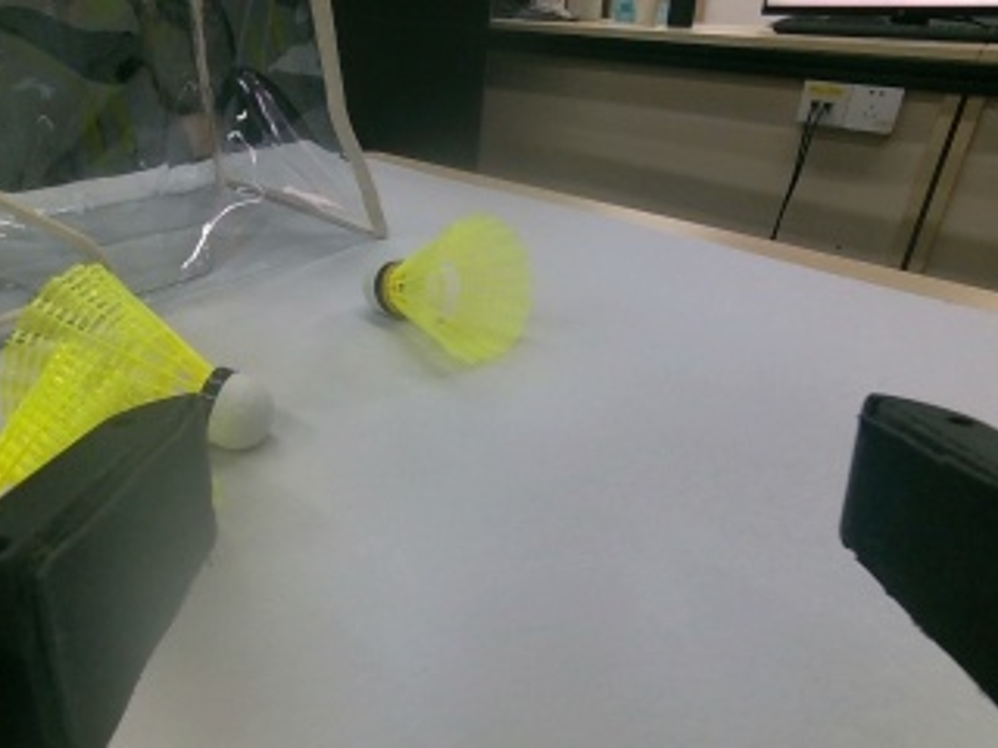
If this photo were mirrored top-to-bottom, would the wall socket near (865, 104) appear on the right or left of the yellow plastic shuttlecock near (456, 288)? -> Right
Working up from the photo's lower edge, would the wall socket be met later than the yellow plastic shuttlecock? -> Yes
Would nudging the yellow plastic shuttlecock leftward in the camera's view give it more room from the wall socket? -> Yes
With depth measured from the camera, does `depth(the wall socket) < depth(the yellow plastic shuttlecock)` hold? -> No
